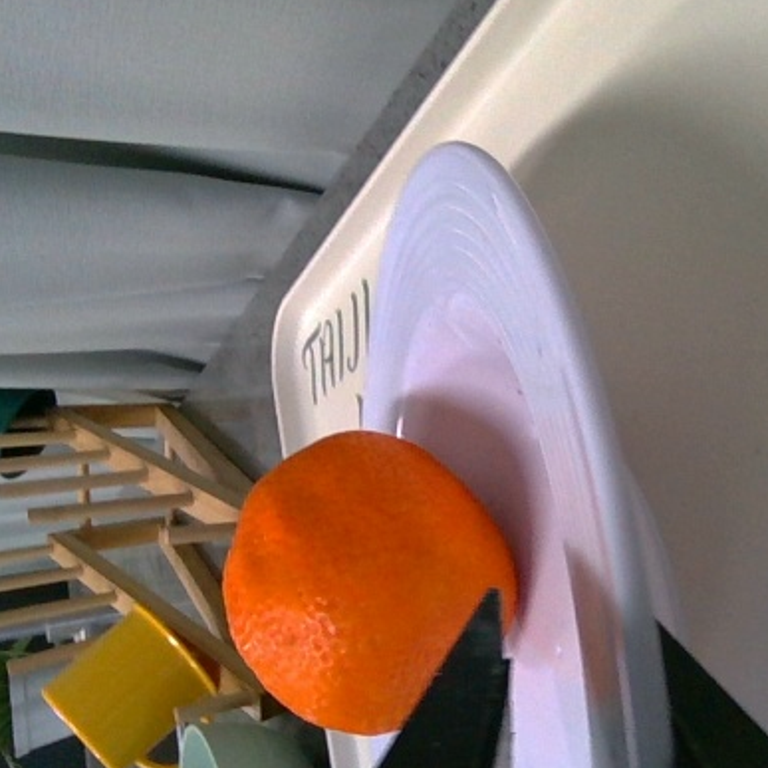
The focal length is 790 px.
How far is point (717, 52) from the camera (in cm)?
15.0
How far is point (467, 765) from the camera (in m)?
0.068
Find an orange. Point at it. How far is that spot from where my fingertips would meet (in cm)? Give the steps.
Where the fingertips would meet: at (535, 607), depth ≈ 10.0 cm
Orange: at (364, 558), depth ≈ 15.7 cm
Forward = object depth - fingertip depth = 15.7 - 10.0 = 5.7 cm
Right of the fingertips ≈ -2.9 cm
Down from the fingertips ≈ 0.3 cm
Total distance = √(forward² + right² + down²) = √(5.7² + (-2.9)² + 0.3²) = 6.4 cm
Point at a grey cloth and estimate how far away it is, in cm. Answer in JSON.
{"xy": [16, 256], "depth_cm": 32.5}
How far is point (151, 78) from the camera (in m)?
0.242
